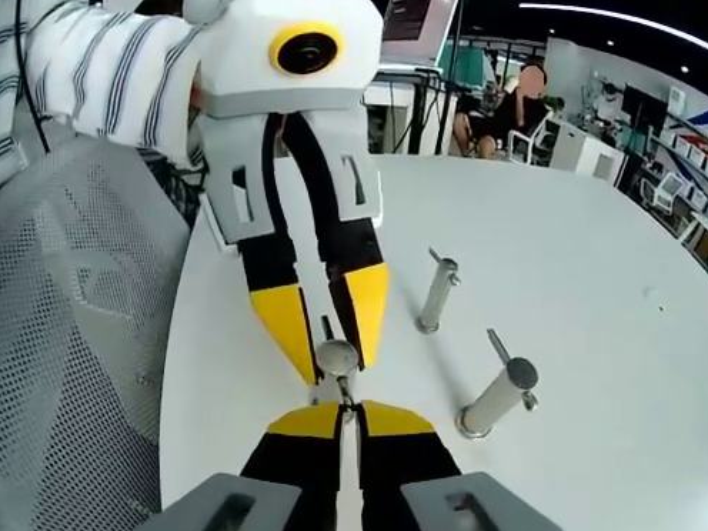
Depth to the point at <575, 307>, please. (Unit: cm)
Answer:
25.8 cm
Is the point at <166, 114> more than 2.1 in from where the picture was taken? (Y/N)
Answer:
Y
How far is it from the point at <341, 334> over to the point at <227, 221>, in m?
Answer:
0.131 m
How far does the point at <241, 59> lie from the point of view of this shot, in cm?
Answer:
8.6 cm
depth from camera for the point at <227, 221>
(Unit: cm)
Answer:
11.6 cm
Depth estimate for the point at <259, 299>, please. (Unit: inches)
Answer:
4.6 in
